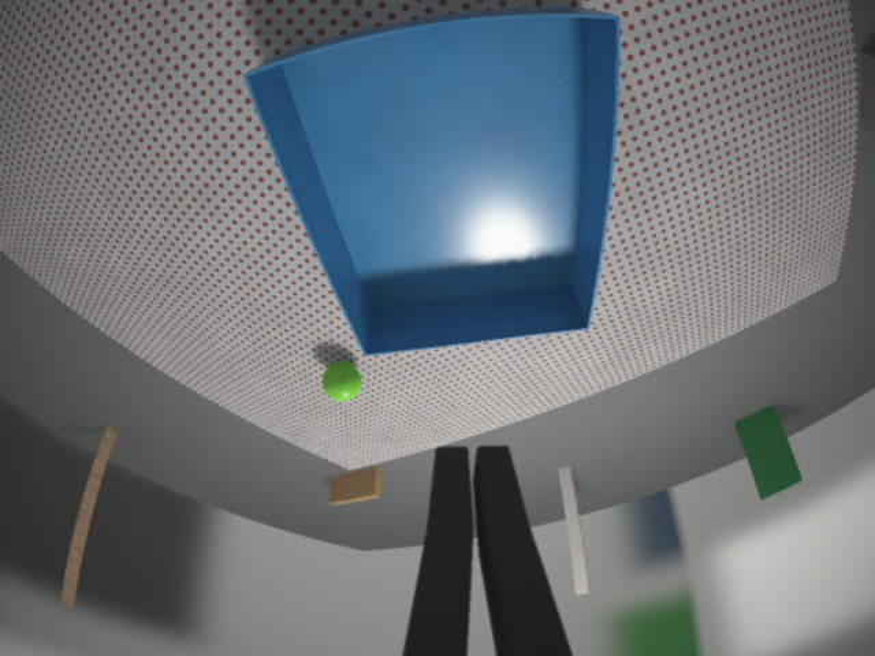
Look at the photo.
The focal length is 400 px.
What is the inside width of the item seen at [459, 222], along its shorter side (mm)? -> 234 mm
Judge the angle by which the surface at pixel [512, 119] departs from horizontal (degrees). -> 0 degrees
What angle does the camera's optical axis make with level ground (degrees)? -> 41 degrees
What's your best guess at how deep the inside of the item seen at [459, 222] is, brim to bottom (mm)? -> 67 mm
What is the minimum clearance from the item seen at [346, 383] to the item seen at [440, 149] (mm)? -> 96 mm
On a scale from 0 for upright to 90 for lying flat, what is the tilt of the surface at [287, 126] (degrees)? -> 0 degrees
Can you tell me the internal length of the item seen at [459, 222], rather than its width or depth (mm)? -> 292 mm
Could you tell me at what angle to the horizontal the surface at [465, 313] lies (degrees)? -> 90 degrees
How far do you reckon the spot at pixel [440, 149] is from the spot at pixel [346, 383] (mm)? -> 318 mm
